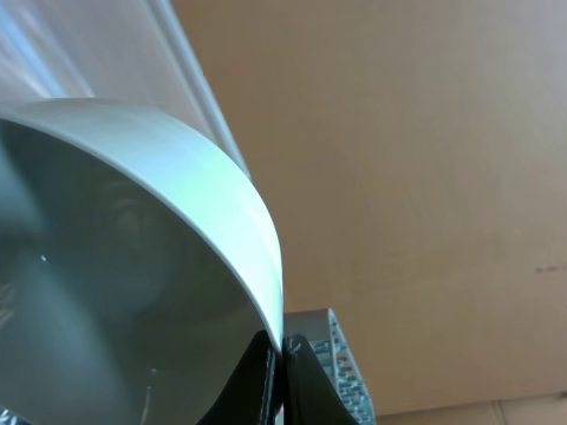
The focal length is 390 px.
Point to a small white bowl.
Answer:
(79, 237)

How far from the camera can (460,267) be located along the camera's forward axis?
81.9cm

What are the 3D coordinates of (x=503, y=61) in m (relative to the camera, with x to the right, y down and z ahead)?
(0.316, -0.216, 0.550)

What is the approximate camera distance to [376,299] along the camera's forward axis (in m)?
0.888

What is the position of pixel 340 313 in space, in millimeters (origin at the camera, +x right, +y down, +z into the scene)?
(137, 243, 921)

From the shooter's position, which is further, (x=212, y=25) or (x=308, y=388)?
(x=212, y=25)

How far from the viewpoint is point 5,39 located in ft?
0.853

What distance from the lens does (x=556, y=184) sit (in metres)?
0.684

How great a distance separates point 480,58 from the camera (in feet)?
1.796

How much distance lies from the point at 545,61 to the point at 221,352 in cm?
63.6

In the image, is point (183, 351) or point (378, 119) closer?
point (183, 351)

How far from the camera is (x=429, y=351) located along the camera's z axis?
102.8 cm

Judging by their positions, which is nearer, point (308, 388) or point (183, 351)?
point (308, 388)

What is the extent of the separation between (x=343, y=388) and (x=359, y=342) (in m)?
0.131

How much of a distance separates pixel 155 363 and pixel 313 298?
0.778m

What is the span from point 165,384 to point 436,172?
2.085ft

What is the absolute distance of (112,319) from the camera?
0.132 metres

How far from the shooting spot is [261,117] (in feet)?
1.982
